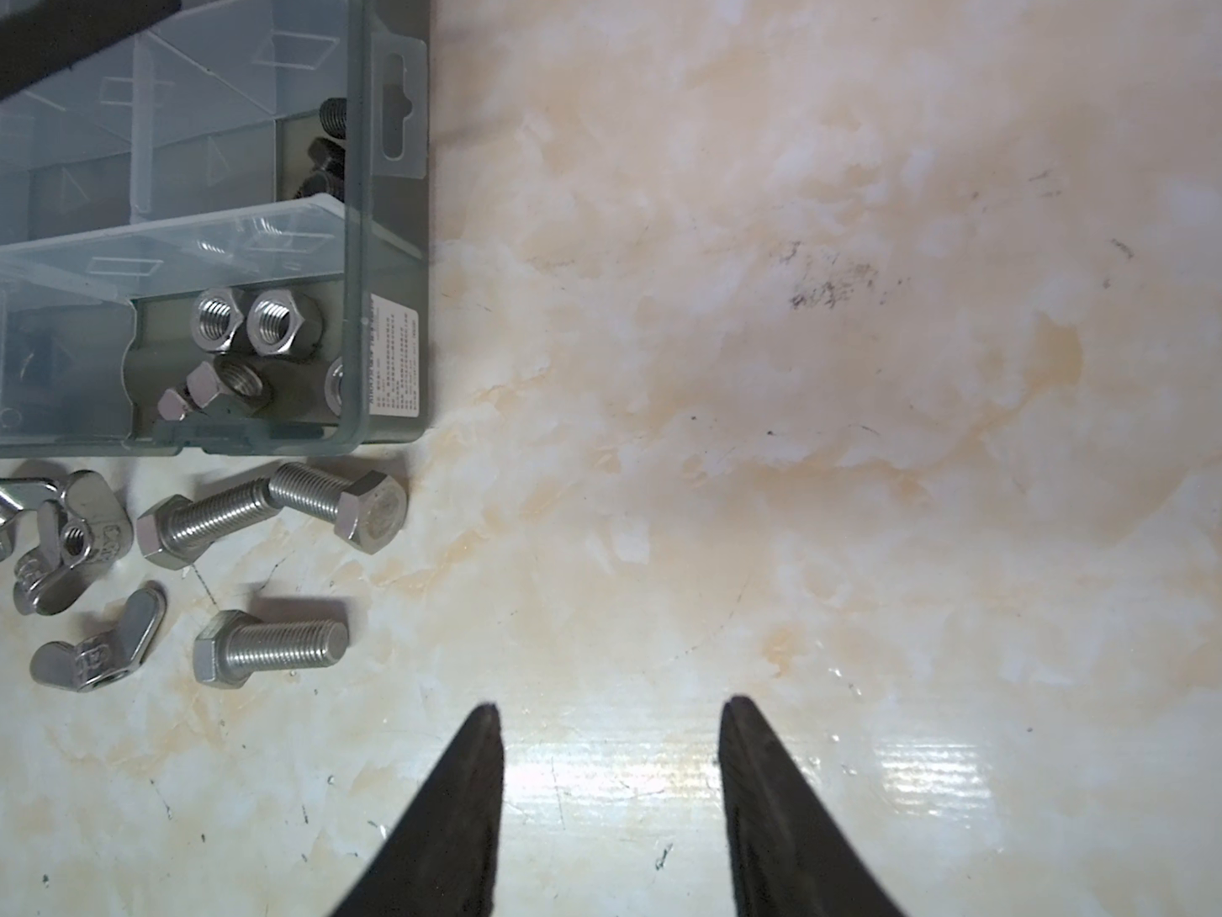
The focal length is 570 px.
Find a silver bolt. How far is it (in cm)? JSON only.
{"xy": [242, 645], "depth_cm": 20.9}
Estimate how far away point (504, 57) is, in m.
0.217
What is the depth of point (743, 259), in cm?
19.0
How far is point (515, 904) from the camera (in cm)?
19.4
